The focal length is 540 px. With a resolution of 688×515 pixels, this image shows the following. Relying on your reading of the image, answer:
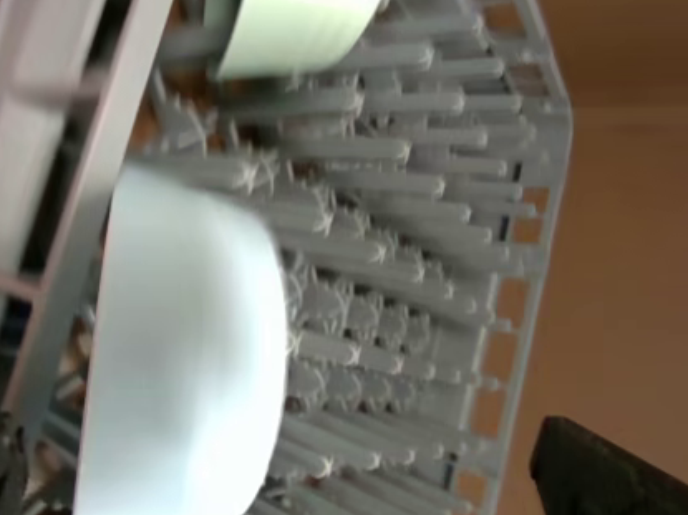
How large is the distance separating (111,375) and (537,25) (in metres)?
0.411

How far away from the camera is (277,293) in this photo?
142mm

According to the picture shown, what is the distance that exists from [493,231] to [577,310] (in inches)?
8.43

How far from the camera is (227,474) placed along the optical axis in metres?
0.124

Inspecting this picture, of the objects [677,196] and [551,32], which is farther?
[677,196]

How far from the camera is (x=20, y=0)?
0.150 meters

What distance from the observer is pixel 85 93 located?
132mm

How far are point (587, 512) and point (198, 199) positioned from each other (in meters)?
0.109

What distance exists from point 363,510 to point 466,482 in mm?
144

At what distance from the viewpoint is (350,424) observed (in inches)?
14.59

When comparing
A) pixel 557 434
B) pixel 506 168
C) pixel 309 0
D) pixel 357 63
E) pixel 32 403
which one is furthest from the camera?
pixel 506 168

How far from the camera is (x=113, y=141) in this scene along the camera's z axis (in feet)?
0.405

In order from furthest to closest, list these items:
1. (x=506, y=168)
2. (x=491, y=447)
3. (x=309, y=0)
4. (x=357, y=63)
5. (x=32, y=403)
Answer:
(x=506, y=168)
(x=491, y=447)
(x=357, y=63)
(x=309, y=0)
(x=32, y=403)

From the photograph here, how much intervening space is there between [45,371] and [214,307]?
0.042 metres

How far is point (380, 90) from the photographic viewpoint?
0.352m

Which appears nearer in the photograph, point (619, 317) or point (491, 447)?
point (491, 447)

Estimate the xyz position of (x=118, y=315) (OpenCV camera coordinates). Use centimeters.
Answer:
(-4.8, 1.2, 11.0)

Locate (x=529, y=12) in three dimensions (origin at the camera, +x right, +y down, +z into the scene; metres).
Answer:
(0.132, -0.176, 0.398)

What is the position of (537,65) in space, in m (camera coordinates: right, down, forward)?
(0.160, -0.161, 0.466)

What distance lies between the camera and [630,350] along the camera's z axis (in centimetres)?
65.4

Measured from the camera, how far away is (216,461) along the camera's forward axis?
0.122 metres

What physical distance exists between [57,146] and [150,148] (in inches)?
3.32

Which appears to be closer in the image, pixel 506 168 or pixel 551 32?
pixel 506 168
